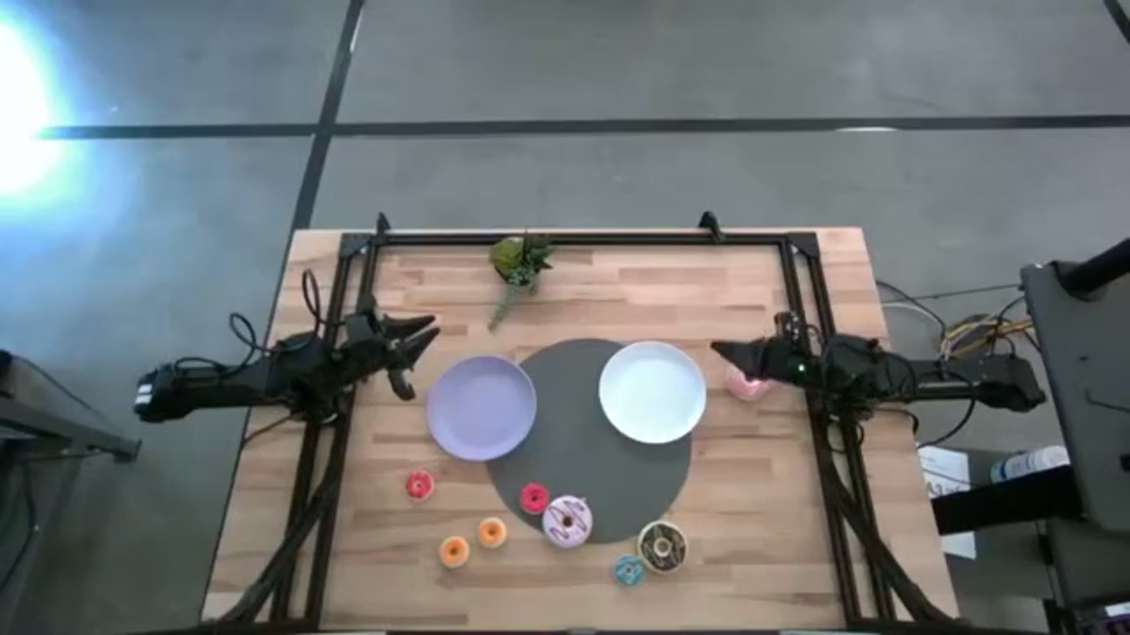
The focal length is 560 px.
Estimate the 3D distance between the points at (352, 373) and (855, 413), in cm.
79.8
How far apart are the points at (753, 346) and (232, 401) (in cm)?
83.7
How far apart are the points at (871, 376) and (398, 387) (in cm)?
69.9
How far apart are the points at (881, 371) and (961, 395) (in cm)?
17.2
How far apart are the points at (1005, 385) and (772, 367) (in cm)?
36.7
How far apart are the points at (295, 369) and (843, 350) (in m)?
0.761
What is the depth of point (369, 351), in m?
0.838
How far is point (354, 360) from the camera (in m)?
0.853
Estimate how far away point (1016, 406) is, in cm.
87.7
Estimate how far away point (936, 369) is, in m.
0.848
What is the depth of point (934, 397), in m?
0.907
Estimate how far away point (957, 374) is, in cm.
84.0
